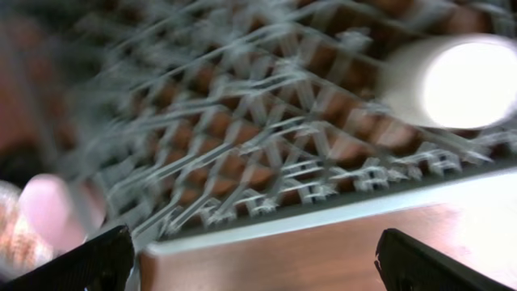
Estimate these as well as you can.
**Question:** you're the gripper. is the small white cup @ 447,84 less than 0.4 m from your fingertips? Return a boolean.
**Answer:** True

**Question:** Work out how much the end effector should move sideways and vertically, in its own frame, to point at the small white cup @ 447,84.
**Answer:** Right 0.122 m and up 0.037 m

